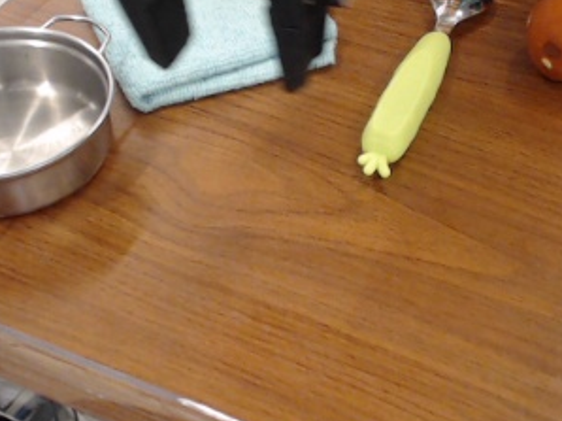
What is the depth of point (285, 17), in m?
0.406
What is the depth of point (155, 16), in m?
0.436
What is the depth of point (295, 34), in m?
0.410
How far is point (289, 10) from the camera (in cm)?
40.2
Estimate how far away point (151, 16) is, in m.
0.433
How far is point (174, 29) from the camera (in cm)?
45.2
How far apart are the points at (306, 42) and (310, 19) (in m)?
0.010
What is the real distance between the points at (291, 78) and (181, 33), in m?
0.058
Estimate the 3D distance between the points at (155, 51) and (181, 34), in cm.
1.9
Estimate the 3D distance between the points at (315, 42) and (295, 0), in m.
0.043
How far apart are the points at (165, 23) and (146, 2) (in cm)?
1.8
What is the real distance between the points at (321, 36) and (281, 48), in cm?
2.6
